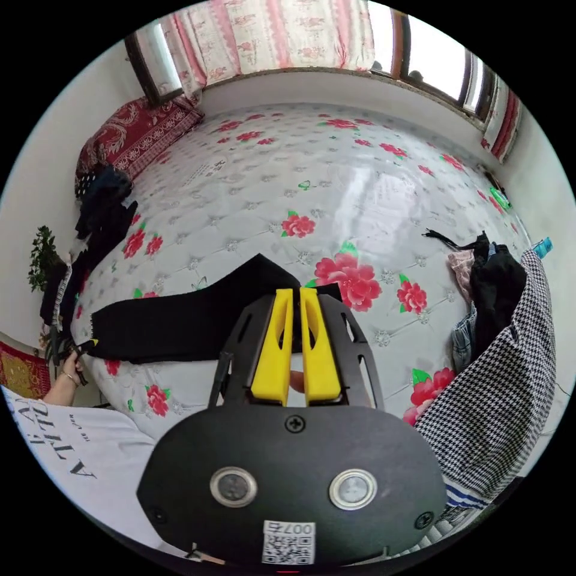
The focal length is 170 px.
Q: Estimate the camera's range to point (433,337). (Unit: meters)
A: The z-distance from the camera to point (433,337) is 0.317 meters.
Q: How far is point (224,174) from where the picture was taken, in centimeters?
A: Point (224,174) sits 58.9 centimeters from the camera.
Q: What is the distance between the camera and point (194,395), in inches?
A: From the lens, point (194,395) is about 12.7 inches away.
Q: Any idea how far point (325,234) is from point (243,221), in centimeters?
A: Measured in 3D, the distance from point (325,234) to point (243,221) is 24.6 centimeters.
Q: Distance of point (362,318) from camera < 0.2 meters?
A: No.
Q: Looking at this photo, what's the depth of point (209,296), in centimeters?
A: The z-distance from the camera to point (209,296) is 40.0 centimeters.
